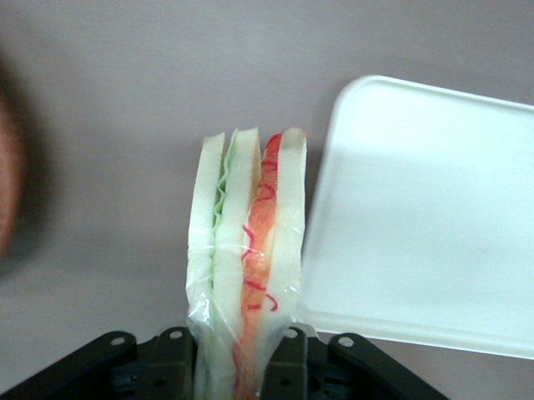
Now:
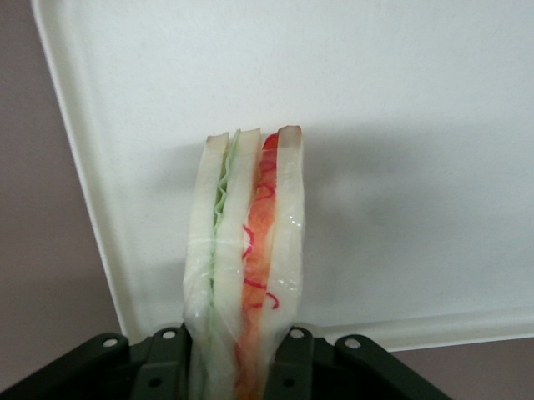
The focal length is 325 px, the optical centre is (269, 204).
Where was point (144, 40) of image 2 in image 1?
[383, 128]
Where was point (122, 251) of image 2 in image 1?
[310, 244]
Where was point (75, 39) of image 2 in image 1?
[344, 117]
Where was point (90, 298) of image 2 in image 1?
hidden
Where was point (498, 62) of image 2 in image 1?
out of view
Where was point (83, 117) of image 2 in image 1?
[328, 160]
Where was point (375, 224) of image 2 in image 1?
[467, 267]
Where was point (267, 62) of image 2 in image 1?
[445, 159]
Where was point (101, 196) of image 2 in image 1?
[315, 208]
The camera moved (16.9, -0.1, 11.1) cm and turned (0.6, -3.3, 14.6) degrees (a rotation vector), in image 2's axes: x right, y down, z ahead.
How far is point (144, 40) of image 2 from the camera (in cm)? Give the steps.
Same point in image 1: (383, 128)
Lens distortion: small
Corrected for the turn = (383, 128) rotated by (-0.6, 3.3, -14.6) degrees = (381, 101)
Parallax in x = 381 - 144 = 237 px
Pixels from centre = 381 - 269 = 112 px
Depth = (focal length · move right - pixels from centre · move ahead) / parallax = (325 · 16.9 - 112 · 11.1) / 237 = (5492.5 - 1243.2) / 237 = 4249.3 / 237 = 17.9 cm
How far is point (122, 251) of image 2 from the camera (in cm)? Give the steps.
Same point in image 1: (310, 244)
Lens distortion: small
Corrected for the turn = (310, 244) rotated by (-0.6, 3.3, -14.6) degrees = (338, 234)
Parallax in x = 338 - 122 = 216 px
Pixels from centre = 338 - 269 = 69 px
Depth = (focal length · move right - pixels from centre · move ahead) / parallax = (325 · 16.9 - 69 · 11.1) / 216 = (5492.5 - 765.9) / 216 = 4726.6 / 216 = 21.9 cm
